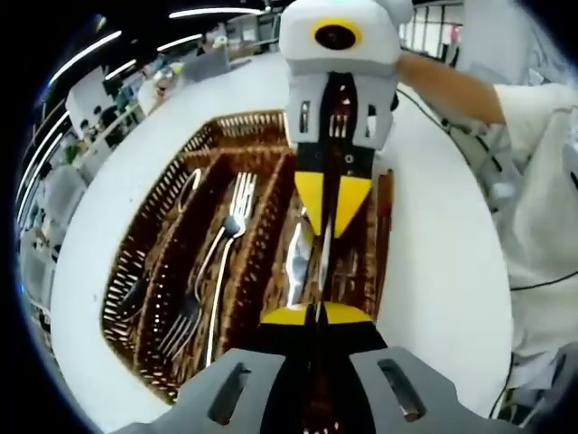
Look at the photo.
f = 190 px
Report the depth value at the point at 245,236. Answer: ~18.0 cm.
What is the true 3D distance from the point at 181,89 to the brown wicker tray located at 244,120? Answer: ~111.7 cm.
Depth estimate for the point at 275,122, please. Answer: ~25.7 cm.
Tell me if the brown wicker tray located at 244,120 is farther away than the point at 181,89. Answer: No.
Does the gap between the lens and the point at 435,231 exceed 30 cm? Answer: No.
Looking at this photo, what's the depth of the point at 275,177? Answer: ~16.8 cm.
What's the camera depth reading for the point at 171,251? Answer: ~14.3 cm.
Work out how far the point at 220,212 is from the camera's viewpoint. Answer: ~19.9 cm.
